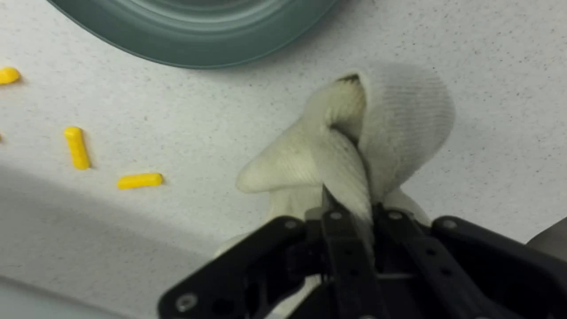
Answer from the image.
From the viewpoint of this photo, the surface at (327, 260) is 97 mm away.
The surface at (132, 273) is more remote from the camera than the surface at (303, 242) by 291 mm.
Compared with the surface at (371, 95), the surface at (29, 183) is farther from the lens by 270 mm.
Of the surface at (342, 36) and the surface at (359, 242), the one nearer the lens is the surface at (359, 242).
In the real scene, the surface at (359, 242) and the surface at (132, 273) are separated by 393 mm, point to point.
